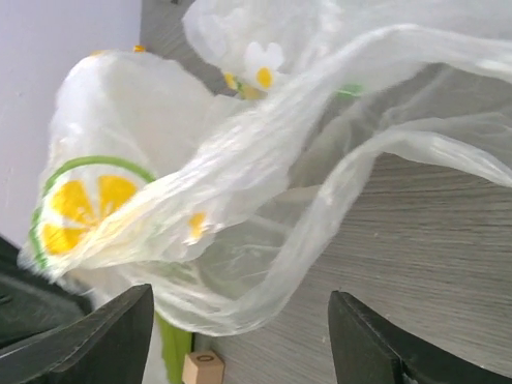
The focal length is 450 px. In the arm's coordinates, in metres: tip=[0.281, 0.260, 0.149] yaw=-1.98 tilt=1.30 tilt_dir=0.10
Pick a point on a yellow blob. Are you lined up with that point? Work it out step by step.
Yellow blob: at (263, 77)
Where the gripper would land if it went straight down: (480, 302)
Error right in the image ≈ -0.041 m
Error up in the image ≈ 0.107 m
Image right, in the arm's axes = (cos(yaw), sin(yaw)) = (cos(-1.98), sin(-1.98)) = (-0.398, -0.917)
Image up, in the arm's axes = (-sin(yaw), cos(yaw)) = (0.917, -0.398)
Move = error right × image right + error up × image up = -0.041 × (-0.398, -0.917) + 0.107 × (0.917, -0.398) = (0.114, -0.005) m
New position = tip + move = (0.281, 0.260) + (0.114, -0.005) = (0.395, 0.255) m
Distance to move = √(0.114² + (-0.005)²) = 0.114 m
Lined up (within 0.02 m)? 0.114 ≥ 0.02, so no
